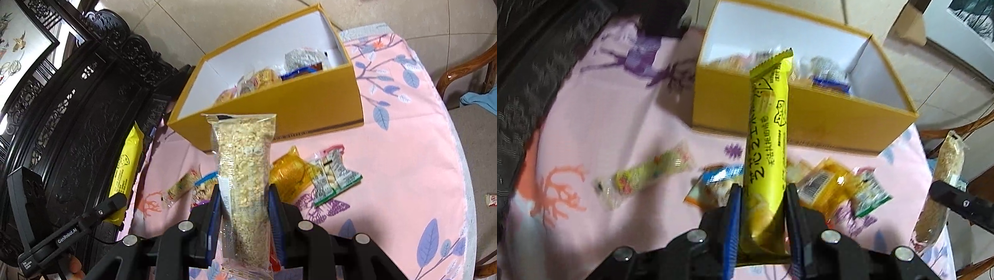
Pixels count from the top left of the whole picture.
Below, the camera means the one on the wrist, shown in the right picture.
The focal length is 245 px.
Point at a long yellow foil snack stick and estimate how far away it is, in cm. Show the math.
Position in the image: (767, 149)
Endpoints: (746, 156), (786, 157)
Apparent span = sqrt((786 - 746)**2 + (157 - 156)**2) = 40 px
Real span ~ 2.0 cm
Depth = focal length * real span / apparent span = 245 * 2.0 / 40 = 12.2 cm
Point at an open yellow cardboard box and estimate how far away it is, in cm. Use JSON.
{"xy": [802, 113], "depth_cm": 31.1}
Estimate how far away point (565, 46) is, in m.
0.269
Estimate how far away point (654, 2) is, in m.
0.392
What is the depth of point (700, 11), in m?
0.504
